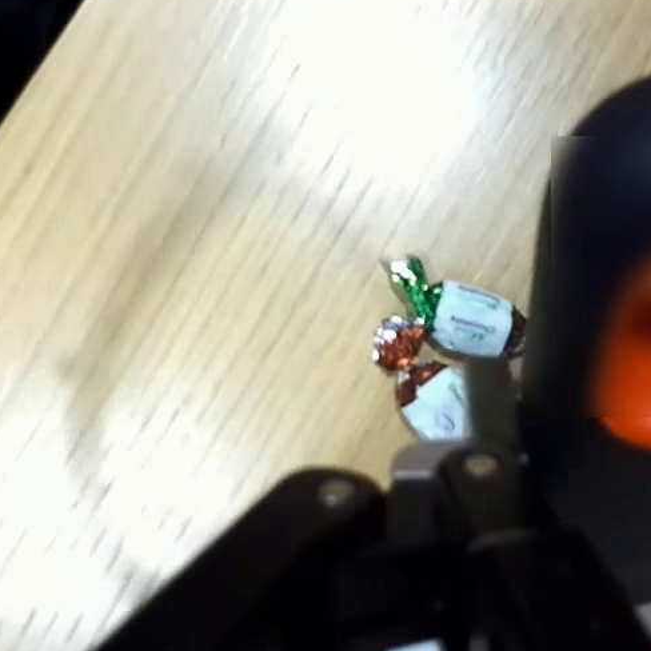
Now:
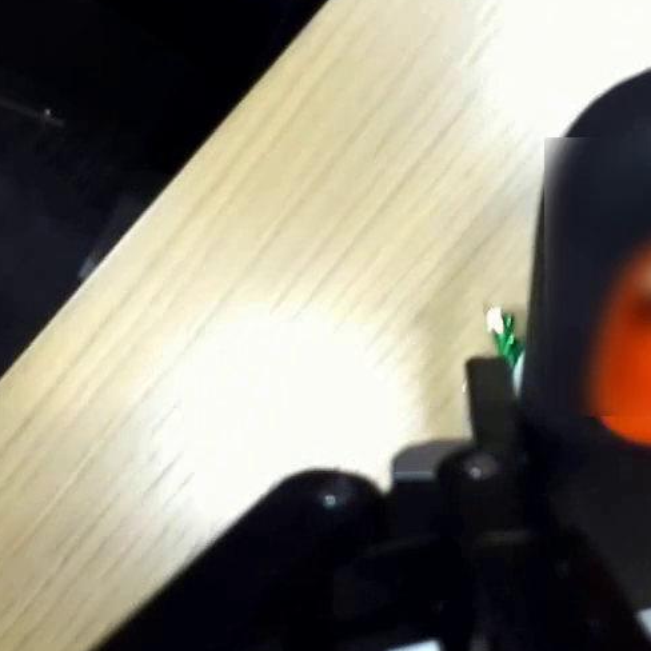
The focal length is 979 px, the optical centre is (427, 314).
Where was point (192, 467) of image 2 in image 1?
[61, 519]
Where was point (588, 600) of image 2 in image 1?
on the gripper
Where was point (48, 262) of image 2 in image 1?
out of view
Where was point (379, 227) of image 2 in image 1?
[244, 183]
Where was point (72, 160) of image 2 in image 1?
out of view
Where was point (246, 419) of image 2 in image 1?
[120, 445]
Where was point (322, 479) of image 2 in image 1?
on the gripper
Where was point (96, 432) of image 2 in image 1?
out of view
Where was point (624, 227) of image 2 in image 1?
on the gripper
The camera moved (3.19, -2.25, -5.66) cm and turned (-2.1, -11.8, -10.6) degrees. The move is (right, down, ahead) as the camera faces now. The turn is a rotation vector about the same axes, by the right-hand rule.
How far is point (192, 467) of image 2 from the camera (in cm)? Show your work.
In image 1: (61, 519)
Lens distortion: small
Without the rotation = (61, 519) rotated by (2.1, 11.8, 10.6) degrees = (252, 423)
Shift in x = 252 - 192 = 60 px
Pixels from centre = 252 - 427 = -175 px
Depth = (focal length * move right - pixels from centre * move ahead) / shift = (979 * 3.19 - (-175) * (-5.66)) / 60 = (3123.01 - 990.5) / 60 = 2132.51 / 60 = 35.5 cm
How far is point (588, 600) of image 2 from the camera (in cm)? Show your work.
In image 1: it moves with the camera, so can't triangulate
Depth ≈ 9.4 cm
